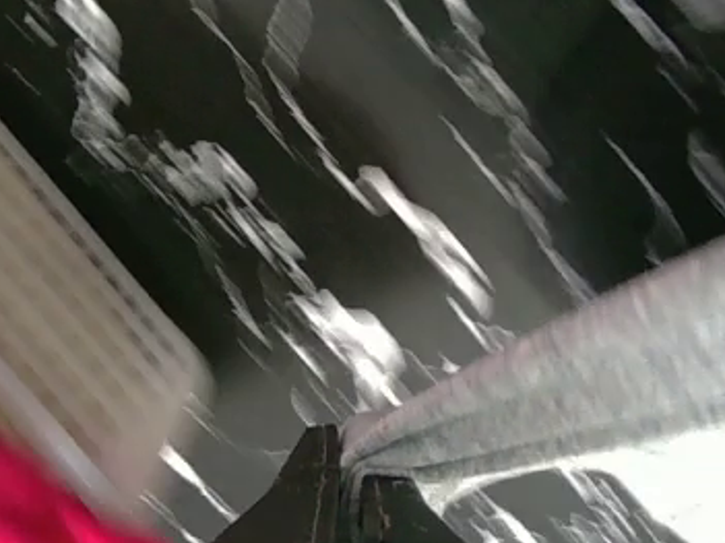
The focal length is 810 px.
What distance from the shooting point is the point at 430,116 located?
25.1 cm

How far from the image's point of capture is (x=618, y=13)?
0.218 metres

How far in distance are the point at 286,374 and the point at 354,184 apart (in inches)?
3.49

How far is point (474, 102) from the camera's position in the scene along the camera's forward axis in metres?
0.244

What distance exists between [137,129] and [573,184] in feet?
0.516

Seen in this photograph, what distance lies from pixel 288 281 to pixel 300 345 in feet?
0.088

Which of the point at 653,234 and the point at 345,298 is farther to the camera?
the point at 345,298

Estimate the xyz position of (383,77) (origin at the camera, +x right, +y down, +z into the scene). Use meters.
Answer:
(0.006, -0.059, 0.252)

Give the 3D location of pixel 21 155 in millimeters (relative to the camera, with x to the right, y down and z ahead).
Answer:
(-128, -43, 307)

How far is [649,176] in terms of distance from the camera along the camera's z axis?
23.1 cm

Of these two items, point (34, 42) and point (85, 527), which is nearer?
point (85, 527)

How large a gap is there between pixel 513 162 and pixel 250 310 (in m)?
0.121

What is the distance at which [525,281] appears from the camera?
0.854ft

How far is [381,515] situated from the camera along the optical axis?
99 mm

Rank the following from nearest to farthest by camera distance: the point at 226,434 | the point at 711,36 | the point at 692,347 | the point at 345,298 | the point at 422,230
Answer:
the point at 692,347, the point at 711,36, the point at 422,230, the point at 345,298, the point at 226,434

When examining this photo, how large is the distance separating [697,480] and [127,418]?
19.3 centimetres

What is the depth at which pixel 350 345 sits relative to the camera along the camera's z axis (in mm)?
300

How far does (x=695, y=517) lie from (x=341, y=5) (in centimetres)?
20.7

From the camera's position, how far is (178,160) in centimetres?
29.7

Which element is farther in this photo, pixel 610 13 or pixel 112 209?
pixel 112 209

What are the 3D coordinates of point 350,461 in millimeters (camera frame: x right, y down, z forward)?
(-2, 30, 125)

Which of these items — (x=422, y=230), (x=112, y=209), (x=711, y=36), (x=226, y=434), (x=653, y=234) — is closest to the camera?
(x=711, y=36)

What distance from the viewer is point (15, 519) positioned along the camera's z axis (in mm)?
200
